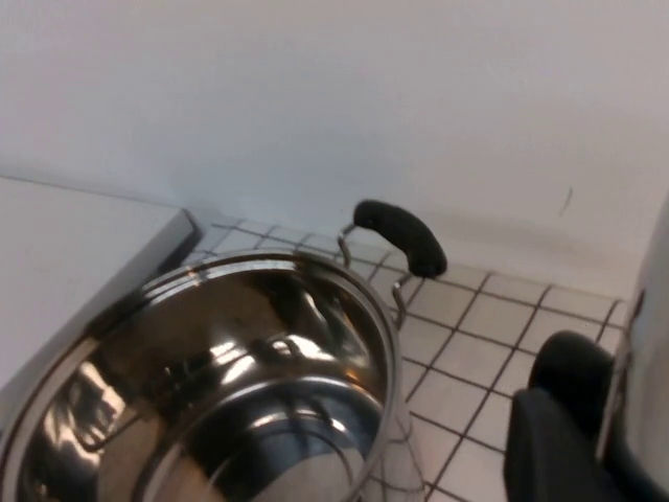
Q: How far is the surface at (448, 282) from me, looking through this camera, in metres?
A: About 0.53 metres.
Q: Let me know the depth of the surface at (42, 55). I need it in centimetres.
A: About 67 centimetres.
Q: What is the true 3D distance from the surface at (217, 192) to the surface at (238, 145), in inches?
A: About 4 inches.
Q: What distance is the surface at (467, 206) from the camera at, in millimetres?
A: About 485 millimetres.
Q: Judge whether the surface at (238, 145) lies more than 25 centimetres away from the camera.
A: Yes.
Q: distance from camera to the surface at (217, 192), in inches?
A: About 27 inches.
